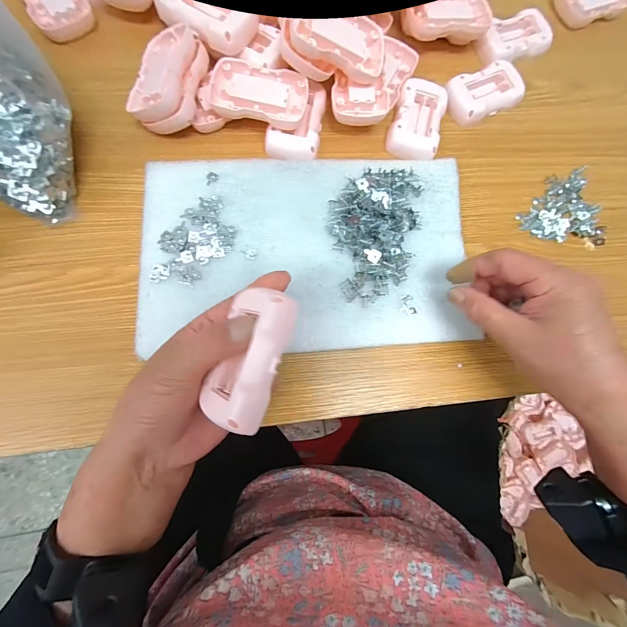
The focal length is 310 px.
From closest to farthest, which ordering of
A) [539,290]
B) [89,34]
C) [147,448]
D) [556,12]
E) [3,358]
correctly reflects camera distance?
[147,448] < [539,290] < [3,358] < [89,34] < [556,12]

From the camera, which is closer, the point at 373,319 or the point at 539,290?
the point at 539,290

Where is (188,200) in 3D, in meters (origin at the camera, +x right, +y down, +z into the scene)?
(-0.116, -0.105, 0.284)

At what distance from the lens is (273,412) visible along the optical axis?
26.2cm

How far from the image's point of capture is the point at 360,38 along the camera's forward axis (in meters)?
0.281

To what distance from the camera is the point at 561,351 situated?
196mm

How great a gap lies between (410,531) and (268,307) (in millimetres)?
251

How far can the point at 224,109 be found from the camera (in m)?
0.283

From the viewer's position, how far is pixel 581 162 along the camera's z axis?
1.124 ft

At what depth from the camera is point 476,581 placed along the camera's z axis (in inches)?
8.06

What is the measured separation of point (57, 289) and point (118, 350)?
7.9 cm

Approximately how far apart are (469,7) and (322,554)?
1.797ft

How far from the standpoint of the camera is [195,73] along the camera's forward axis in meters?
0.283

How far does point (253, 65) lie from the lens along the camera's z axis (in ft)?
0.954

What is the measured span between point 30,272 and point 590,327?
0.441 m

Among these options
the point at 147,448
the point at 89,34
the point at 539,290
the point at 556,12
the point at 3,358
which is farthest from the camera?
the point at 556,12

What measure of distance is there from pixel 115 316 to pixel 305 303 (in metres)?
0.167

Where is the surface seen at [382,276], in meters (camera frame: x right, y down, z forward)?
(0.063, -0.034, 0.281)

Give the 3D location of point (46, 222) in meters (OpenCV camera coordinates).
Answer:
(-0.236, -0.080, 0.272)

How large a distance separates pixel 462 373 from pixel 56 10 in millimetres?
535

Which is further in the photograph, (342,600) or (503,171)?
(503,171)

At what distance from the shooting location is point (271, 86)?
0.289 meters
